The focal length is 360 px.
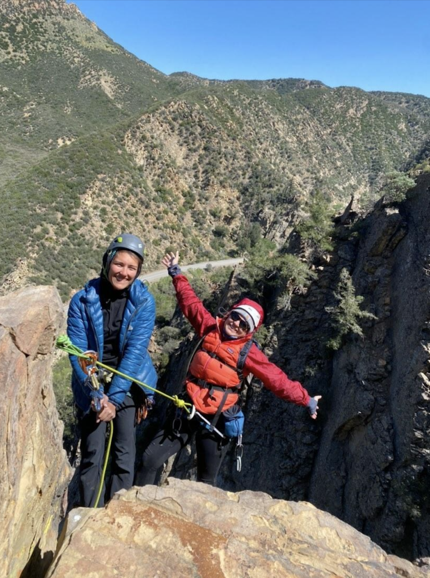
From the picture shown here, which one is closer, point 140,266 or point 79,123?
point 140,266

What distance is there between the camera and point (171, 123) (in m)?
49.7

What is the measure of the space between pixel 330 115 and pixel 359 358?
78.9 metres

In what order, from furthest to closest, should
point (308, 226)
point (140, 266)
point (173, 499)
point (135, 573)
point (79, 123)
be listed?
point (79, 123) → point (308, 226) → point (140, 266) → point (173, 499) → point (135, 573)

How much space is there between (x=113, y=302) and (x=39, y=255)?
29.9 m

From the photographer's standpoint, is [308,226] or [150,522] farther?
[308,226]

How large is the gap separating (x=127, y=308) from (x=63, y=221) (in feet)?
109

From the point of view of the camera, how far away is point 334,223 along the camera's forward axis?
45.1 feet

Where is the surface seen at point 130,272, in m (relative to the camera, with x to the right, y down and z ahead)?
(-0.80, -0.16, 3.35)

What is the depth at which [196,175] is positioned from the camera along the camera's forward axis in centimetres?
4881

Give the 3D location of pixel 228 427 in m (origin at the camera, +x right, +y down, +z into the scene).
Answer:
(0.15, 1.55, 4.01)

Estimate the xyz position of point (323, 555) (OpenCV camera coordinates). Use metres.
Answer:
(0.77, 1.89, 2.54)

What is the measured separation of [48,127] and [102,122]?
9.24 m

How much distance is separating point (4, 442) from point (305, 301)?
1083 centimetres

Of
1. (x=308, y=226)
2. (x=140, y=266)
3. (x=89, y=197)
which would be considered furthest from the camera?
(x=89, y=197)

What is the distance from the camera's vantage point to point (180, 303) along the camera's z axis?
4.32 metres

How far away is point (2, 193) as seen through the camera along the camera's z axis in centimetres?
3547

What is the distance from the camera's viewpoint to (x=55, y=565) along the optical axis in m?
2.03

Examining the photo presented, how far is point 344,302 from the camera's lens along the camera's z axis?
10258mm

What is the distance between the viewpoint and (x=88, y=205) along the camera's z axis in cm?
3569

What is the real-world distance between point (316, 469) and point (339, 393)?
6.96 ft

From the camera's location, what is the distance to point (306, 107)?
76375 millimetres

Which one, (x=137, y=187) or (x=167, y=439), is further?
(x=137, y=187)
